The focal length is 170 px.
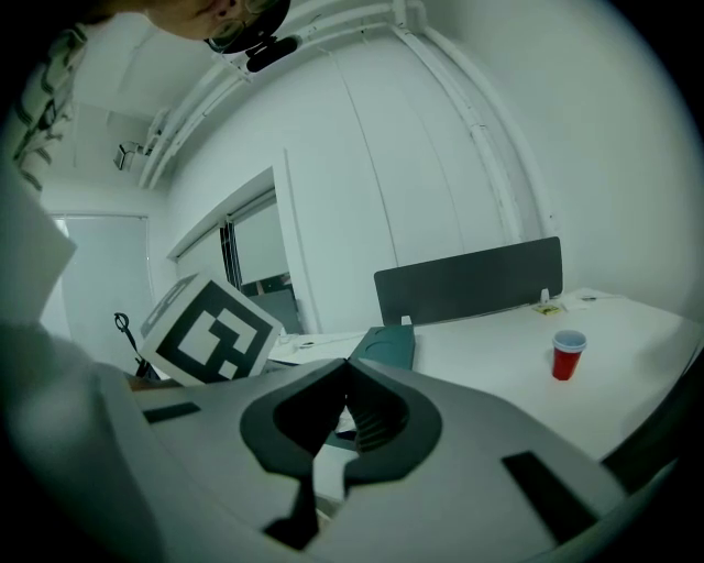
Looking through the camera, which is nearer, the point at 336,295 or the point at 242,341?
the point at 242,341

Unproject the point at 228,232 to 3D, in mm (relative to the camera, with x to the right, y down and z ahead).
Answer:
(-1100, -418, 1268)

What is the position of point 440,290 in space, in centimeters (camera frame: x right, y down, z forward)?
(33.8, 4.5, 58.3)

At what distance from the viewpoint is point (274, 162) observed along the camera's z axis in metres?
0.85

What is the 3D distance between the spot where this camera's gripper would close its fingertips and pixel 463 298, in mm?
628

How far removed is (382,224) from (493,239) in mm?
510

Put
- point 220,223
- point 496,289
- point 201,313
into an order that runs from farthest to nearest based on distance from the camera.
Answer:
1. point 220,223
2. point 496,289
3. point 201,313

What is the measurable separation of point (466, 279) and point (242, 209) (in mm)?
1578

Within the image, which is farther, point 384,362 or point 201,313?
point 384,362

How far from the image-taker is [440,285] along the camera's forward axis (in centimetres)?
57.9

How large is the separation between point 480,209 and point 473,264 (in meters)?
0.29

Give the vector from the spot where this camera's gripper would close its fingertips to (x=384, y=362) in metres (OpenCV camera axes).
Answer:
(0.083, 0.137, 0.246)

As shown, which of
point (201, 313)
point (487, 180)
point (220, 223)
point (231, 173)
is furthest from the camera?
point (220, 223)

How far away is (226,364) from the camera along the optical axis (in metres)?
0.07

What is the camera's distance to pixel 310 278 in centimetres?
87.2

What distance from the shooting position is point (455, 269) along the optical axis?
55.3cm

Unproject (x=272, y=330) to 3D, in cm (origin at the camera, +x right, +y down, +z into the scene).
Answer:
(-5.4, 3.5, 10.6)

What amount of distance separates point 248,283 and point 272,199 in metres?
0.70

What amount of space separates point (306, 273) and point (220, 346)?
2.672ft

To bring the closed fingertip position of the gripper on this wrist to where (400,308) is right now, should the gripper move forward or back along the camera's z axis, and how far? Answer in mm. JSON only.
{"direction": "forward", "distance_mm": 532}

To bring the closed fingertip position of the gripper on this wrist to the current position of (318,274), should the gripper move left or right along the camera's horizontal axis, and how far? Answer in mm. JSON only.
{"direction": "left", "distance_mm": 162}

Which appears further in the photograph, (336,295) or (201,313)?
(336,295)

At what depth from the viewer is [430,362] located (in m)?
0.40

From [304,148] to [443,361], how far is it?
1180 mm

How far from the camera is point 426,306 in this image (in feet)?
1.99

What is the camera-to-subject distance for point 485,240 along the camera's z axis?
1.980 feet

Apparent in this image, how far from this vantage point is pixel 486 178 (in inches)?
22.16
